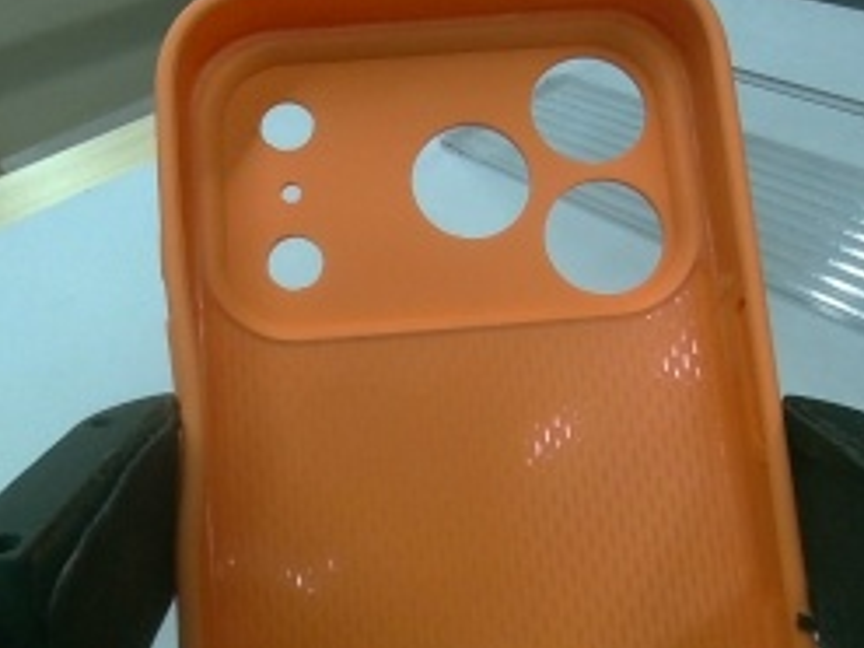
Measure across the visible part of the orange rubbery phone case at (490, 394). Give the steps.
Actual size ≈ 6.6 cm
Endpoints: (184, 409), (774, 382)
Size in the image = √((774 − 184)² + (409 − 382)²) = 591 px
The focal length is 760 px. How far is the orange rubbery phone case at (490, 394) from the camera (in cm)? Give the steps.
Distance from the camera = focal length × actual size / size in the image = 760 × 6.6 / 591 = 8.5 cm
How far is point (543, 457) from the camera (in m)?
0.090
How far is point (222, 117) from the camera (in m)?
0.095
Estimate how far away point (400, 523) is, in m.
0.088
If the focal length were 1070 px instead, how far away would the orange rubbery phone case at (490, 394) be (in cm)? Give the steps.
Distance from the camera = focal length × actual size / size in the image = 1070 × 6.6 / 591 = 11.9 cm
